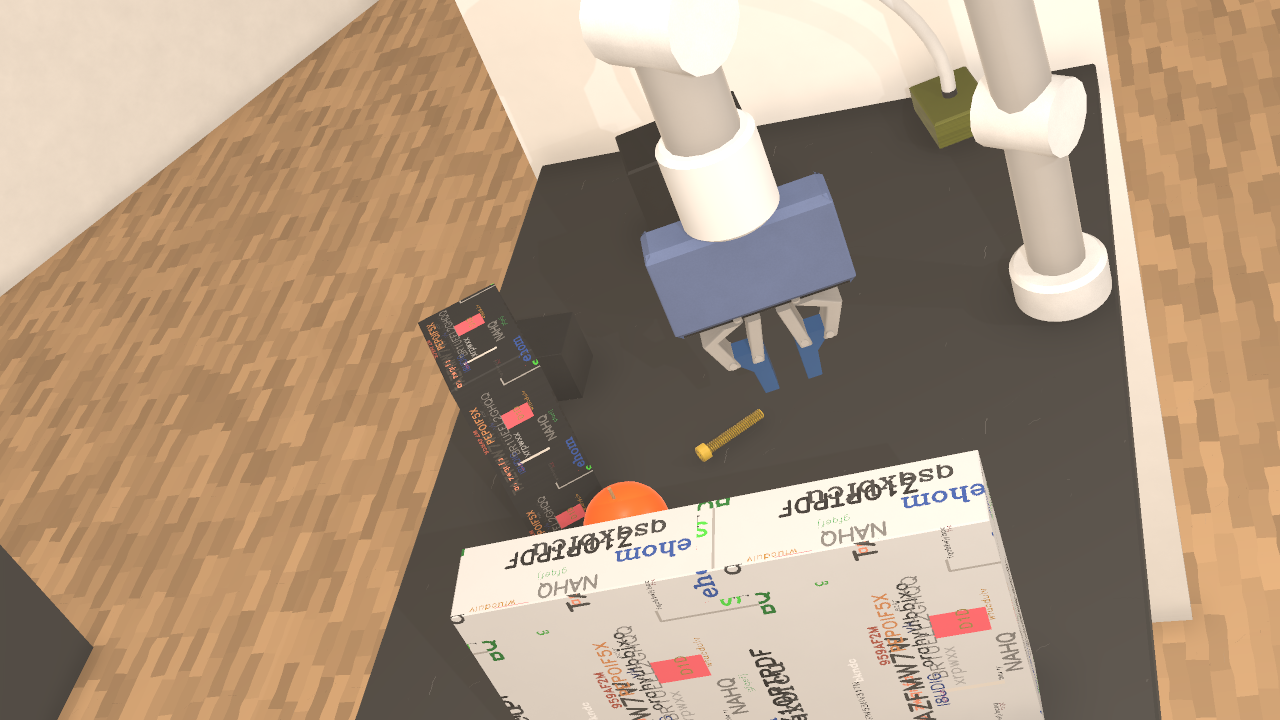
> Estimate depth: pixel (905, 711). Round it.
Approximately 87 cm
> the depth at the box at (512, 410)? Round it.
Approximately 104 cm
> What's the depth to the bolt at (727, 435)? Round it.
Approximately 112 cm
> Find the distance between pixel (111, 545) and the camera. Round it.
Approximately 260 cm
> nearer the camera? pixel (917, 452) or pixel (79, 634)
Pixel (917, 452)
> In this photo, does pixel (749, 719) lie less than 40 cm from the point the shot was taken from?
No
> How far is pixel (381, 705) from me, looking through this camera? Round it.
Approximately 105 cm
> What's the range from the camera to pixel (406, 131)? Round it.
Approximately 334 cm
